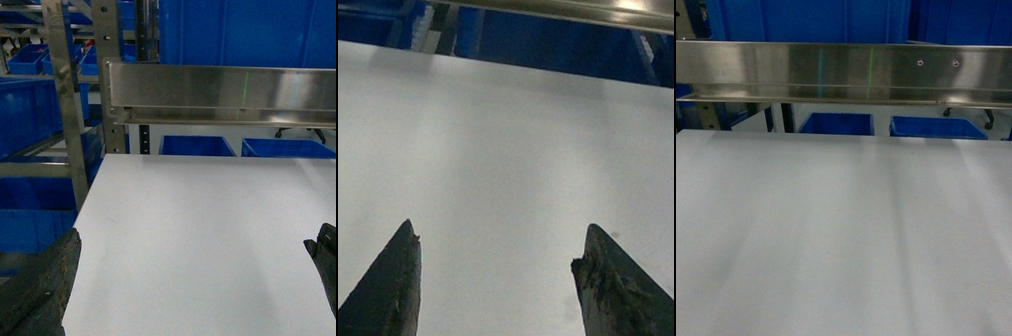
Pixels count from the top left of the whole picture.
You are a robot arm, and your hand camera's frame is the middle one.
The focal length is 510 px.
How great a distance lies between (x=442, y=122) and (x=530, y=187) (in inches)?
3.74

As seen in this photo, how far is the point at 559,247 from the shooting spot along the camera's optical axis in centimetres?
37.0

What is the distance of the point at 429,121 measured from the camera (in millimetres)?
429

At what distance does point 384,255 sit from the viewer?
0.087m

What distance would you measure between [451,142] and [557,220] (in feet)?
0.352

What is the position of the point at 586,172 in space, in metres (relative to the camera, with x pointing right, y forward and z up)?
(0.064, 0.420, -0.003)

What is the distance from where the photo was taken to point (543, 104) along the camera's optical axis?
466 mm

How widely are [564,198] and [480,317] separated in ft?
0.389

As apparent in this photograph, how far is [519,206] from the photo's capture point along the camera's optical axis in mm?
387

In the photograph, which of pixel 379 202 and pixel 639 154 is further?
pixel 639 154

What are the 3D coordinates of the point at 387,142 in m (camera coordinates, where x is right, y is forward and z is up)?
(-0.096, 0.408, 0.021)

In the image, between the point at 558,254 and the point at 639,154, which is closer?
the point at 558,254

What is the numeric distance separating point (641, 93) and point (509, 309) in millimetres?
264

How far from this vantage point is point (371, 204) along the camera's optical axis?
367 millimetres

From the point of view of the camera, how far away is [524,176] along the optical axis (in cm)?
40.7

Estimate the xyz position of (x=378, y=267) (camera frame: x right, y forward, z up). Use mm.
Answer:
(-21, 84, -16)

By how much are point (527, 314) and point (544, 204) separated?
90 mm

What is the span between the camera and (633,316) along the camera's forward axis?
0.078m

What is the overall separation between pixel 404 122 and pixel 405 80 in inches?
2.21

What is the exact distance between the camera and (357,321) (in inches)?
2.85
